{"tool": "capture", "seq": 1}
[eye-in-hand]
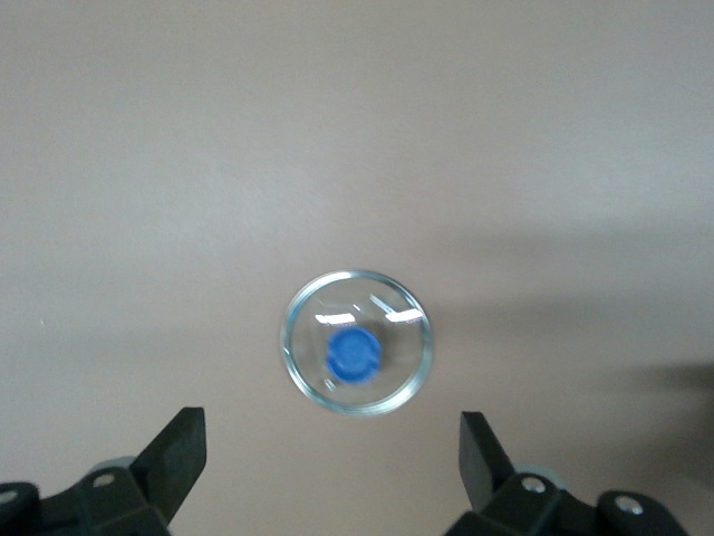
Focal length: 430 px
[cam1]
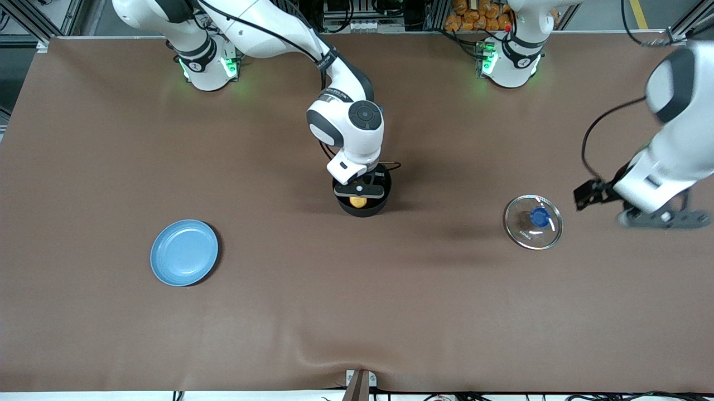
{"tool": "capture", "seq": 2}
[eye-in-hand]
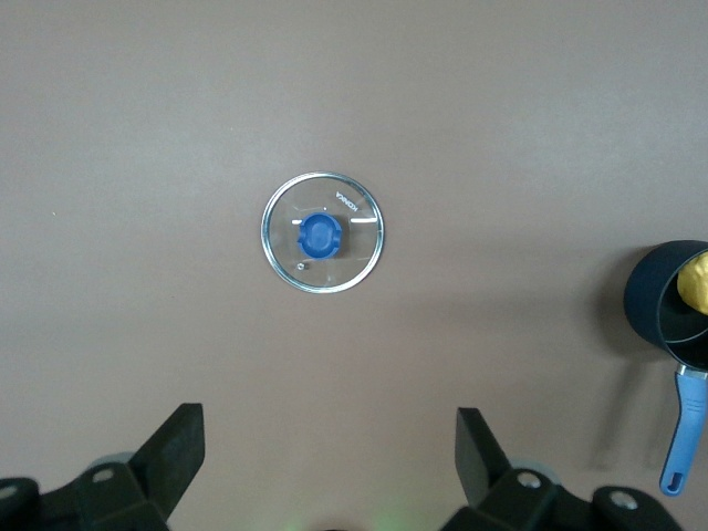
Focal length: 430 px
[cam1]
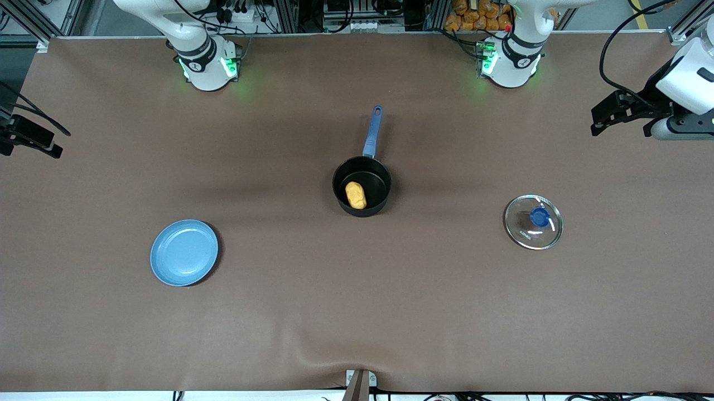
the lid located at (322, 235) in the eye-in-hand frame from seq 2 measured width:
6.8 in
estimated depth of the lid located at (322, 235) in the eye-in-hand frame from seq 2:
21.9 in
